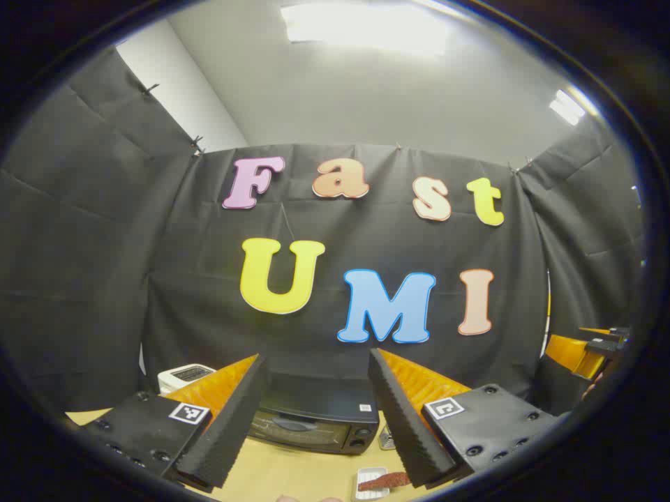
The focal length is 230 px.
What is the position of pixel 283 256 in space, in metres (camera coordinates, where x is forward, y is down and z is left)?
(0.888, 0.024, 0.208)

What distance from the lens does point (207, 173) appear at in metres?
1.062

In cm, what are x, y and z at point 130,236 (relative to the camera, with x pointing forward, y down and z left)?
(67.9, -8.6, 90.5)

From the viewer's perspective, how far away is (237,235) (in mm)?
927

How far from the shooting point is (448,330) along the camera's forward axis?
77.5cm

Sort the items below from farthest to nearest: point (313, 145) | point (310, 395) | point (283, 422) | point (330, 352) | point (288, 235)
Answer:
point (313, 145), point (288, 235), point (330, 352), point (310, 395), point (283, 422)

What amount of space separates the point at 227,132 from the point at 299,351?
2620mm

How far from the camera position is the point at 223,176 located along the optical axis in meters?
1.048

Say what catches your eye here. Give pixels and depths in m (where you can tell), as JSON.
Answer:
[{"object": "wooden table", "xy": [290, 474]}, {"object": "black electric oven", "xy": [311, 417], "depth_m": 0.387}]

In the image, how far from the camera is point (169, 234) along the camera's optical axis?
34.93 inches

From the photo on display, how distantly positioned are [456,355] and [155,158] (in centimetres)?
181.8

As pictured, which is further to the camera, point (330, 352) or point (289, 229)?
point (289, 229)

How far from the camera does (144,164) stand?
73.5 centimetres

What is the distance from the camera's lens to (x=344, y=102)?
1871 mm

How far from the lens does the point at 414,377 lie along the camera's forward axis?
106mm

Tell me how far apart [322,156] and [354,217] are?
1.425 feet

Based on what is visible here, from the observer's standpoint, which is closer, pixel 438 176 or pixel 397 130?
pixel 438 176

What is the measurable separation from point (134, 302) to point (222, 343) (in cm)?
46.7
